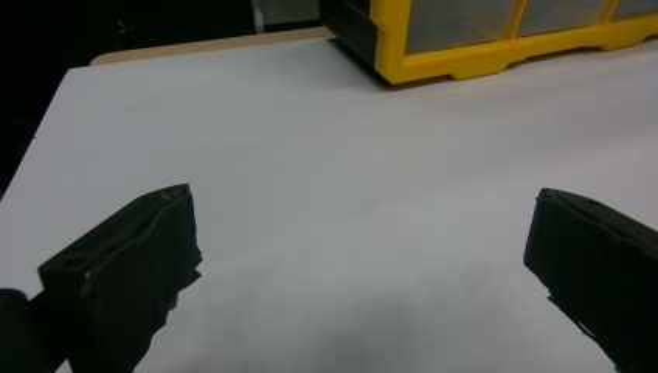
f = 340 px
### Estimate depth: the surface at 351,157.
Approximately 220 mm.

### how far the surface at 96,254 from the surface at 351,157
Approximately 176 mm.

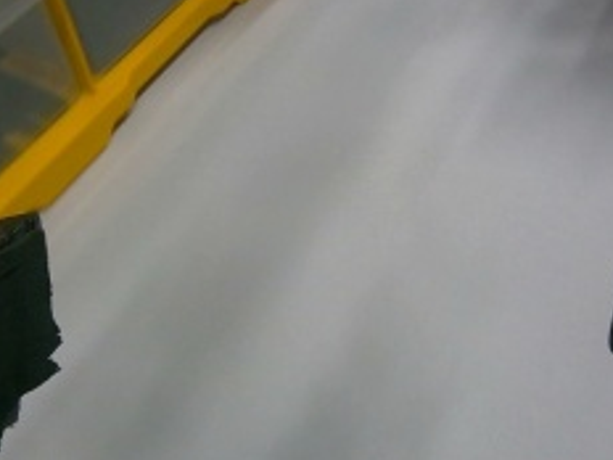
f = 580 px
### Estimate depth: the surface at 276,315.
Approximately 250 mm.

### how far the surface at 241,115 from the surface at 286,305
Approximately 120 mm.

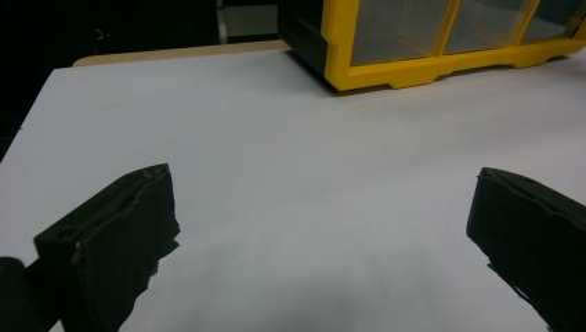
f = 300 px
### Estimate depth: the surface at 523,65.
Approximately 377 mm.

### how far the surface at 245,134 from the surface at 293,151
Approximately 44 mm.

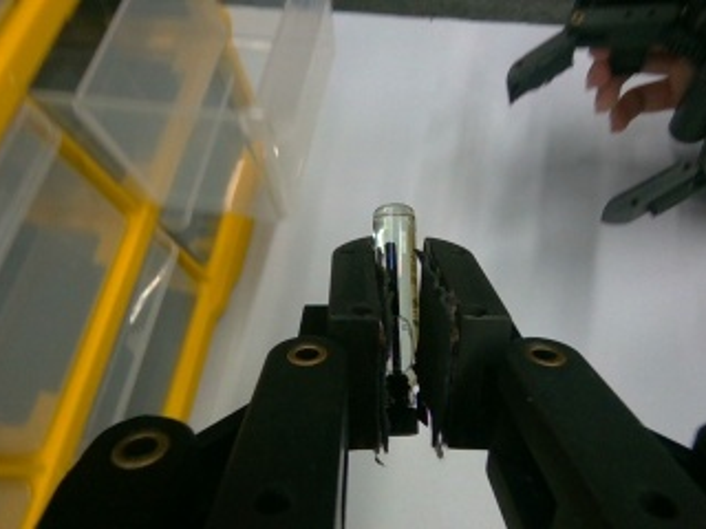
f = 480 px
### Estimate depth: the surface at 462,384.
Approximately 76 mm.

### how far the surface at 640,67 from the surface at 332,126
Approximately 221 mm.

